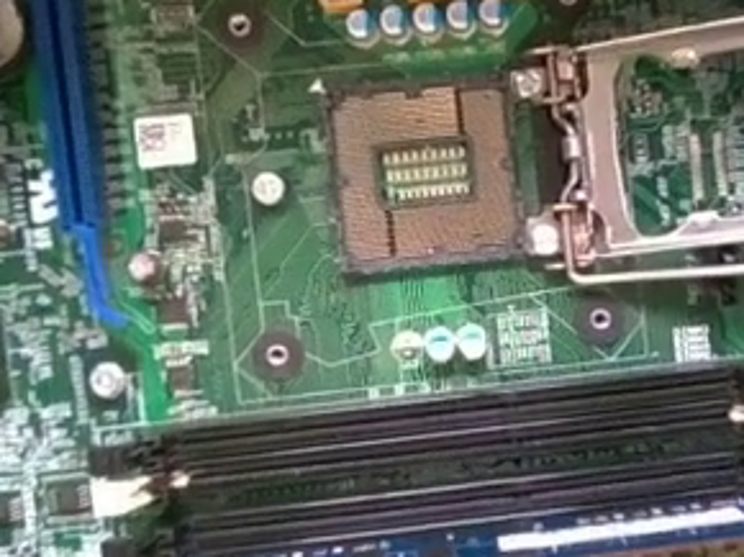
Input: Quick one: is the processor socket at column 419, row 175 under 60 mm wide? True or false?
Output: True
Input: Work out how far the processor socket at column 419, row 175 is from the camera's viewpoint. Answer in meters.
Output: About 0.230 m from the camera.
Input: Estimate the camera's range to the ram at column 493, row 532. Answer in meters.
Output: Depth: 0.225 m.
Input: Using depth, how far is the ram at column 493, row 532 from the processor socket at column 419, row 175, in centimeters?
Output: It comes to 8.2 cm.
